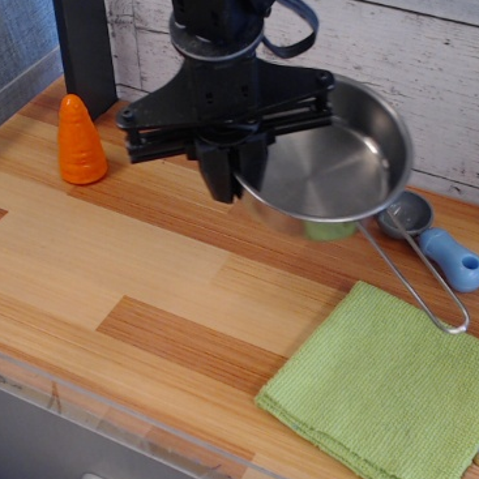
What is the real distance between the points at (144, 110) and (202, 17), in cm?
6.7
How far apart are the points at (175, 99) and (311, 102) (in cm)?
6.7
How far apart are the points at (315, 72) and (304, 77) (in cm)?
0.6
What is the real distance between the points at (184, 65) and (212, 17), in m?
0.071
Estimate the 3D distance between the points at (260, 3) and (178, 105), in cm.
7.6
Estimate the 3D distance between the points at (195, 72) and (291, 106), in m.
0.066
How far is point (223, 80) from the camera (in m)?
0.345
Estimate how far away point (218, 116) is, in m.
0.364
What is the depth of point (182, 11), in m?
0.319
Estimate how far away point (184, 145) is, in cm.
38.7
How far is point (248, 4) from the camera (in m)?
0.308
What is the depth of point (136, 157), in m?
0.388
